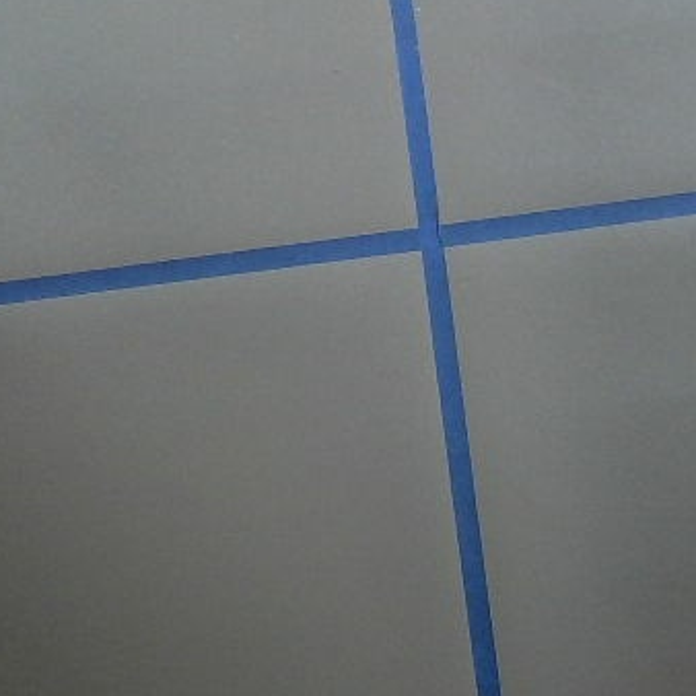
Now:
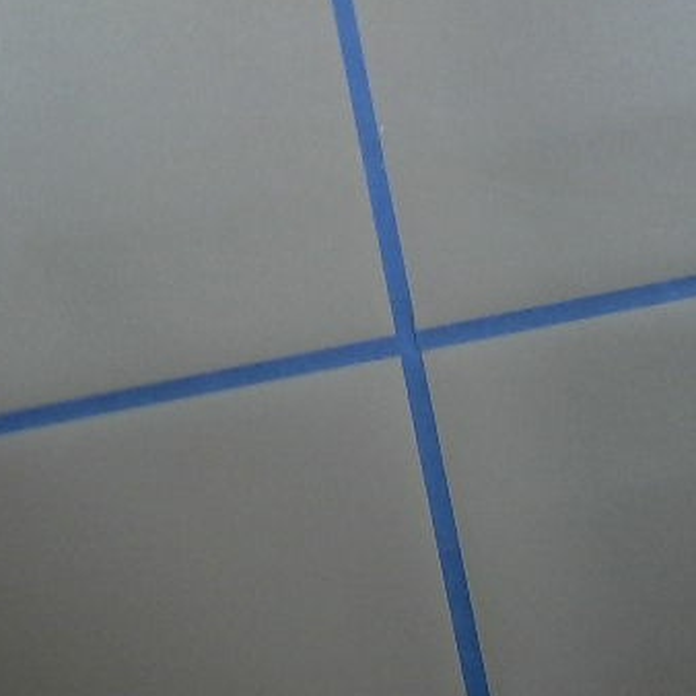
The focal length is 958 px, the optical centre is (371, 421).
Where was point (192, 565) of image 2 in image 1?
[192, 451]
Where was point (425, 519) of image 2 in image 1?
[435, 420]
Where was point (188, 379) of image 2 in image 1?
[198, 260]
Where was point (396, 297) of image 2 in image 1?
[421, 188]
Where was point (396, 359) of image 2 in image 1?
[417, 253]
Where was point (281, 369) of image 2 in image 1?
[296, 255]
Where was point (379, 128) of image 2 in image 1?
[415, 8]
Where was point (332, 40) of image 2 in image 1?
out of view
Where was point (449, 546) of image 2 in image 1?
[459, 449]
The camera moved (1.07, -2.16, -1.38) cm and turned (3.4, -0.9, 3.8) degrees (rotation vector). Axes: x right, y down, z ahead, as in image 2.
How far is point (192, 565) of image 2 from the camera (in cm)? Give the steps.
Same point in image 1: (192, 451)
Lens distortion: small
With the camera's turn undone = (192, 451) rotated by (-3.4, 0.9, -3.8) degrees = (211, 519)
Shift in y = 519 - 565 = -46 px
Pixels from centre = 519 - 421 = 98 px
Depth = (focal length * move down - pixels from centre * move ahead) / shift = (958 * (-2.16) - 98 * (-1.38)) / (-46) = (-2069.28 - (-135.24)) / (-46) = -1934.04 / (-46) = 42.0 cm
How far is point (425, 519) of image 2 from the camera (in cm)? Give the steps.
Same point in image 1: (435, 420)
Lens distortion: small
With the camera's turn undone = (435, 420) rotated by (-3.4, 0.9, -3.8) degrees = (452, 472)
Shift in y = 472 - 519 = -47 px
Pixels from centre = 472 - 421 = 51 px
Depth = (focal length * move down - pixels from centre * move ahead) / shift = (958 * (-2.16) - 51 * (-1.38)) / (-47) = (-2069.28 - (-70.38)) / (-47) = -1998.9 / (-47) = 42.5 cm
